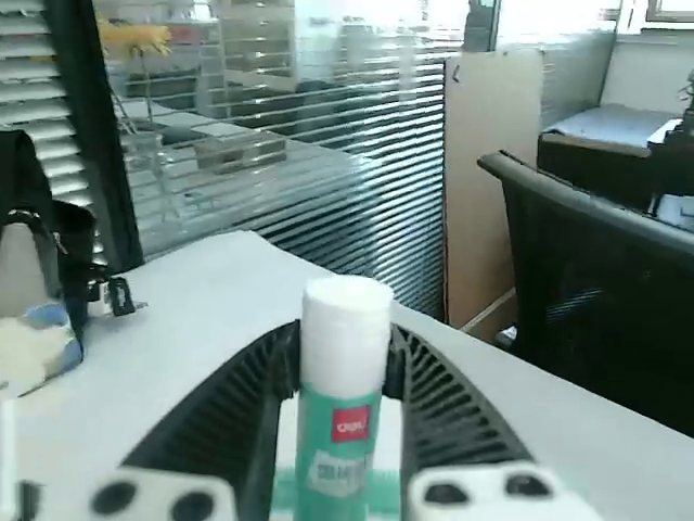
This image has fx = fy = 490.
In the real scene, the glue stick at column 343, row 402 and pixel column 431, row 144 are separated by 1005 millimetres, point to point.
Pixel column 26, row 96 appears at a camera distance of 492 millimetres.
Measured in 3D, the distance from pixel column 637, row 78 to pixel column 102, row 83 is 1747 millimetres.
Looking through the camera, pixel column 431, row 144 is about 1070 millimetres away.
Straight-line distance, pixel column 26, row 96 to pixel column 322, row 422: 533 millimetres.
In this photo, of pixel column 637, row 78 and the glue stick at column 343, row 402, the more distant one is pixel column 637, row 78.
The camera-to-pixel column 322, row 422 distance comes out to 123 millimetres.
